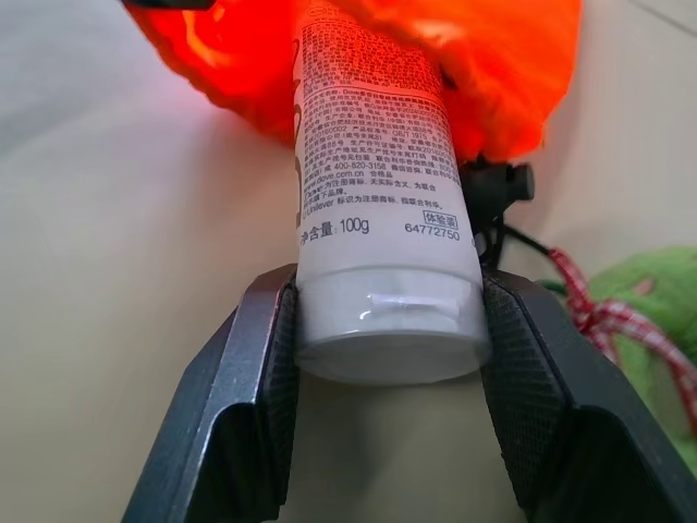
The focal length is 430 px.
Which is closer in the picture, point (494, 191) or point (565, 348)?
point (565, 348)

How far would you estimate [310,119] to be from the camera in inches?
3.85

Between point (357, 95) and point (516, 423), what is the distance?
2.86 inches

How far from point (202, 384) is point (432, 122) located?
7.4 centimetres

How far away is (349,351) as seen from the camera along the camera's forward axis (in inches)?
2.96

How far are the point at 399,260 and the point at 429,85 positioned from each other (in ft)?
0.17

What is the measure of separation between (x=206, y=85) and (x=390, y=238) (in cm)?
7.3

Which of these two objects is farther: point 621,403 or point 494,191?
point 494,191

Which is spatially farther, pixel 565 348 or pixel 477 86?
pixel 477 86

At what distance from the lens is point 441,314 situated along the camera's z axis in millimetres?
71

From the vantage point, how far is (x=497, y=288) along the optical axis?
0.08 meters

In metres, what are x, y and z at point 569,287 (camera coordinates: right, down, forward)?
(0.054, 0.006, 0.102)

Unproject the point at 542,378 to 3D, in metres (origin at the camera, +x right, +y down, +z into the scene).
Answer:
(0.028, 0.017, 0.061)

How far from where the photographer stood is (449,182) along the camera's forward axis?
9.1 centimetres

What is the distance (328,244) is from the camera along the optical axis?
79 millimetres

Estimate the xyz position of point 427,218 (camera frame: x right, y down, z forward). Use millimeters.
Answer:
(16, -8, 82)

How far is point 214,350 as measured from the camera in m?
0.07

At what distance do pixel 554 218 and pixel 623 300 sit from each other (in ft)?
0.10

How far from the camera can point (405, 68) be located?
0.10 metres

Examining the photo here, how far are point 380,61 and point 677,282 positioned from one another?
8.4 centimetres

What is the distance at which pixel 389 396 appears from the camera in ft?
0.30
